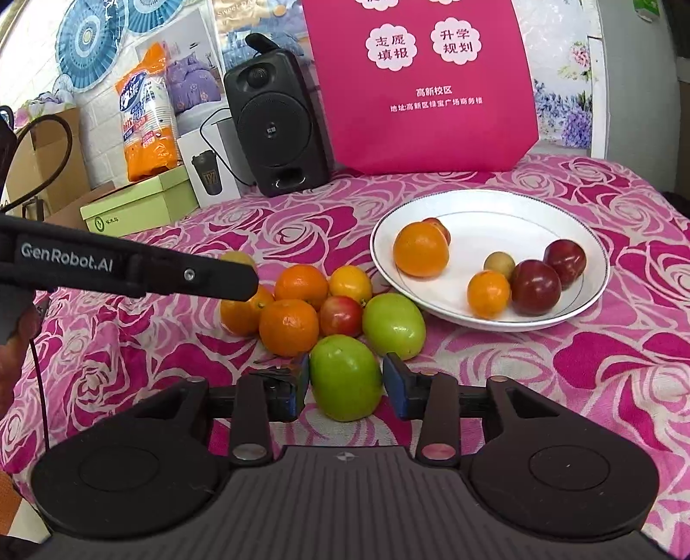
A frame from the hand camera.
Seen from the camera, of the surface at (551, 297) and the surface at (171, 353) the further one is the surface at (171, 353).
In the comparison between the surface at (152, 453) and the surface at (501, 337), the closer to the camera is the surface at (152, 453).
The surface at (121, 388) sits twenty centimetres from the camera.
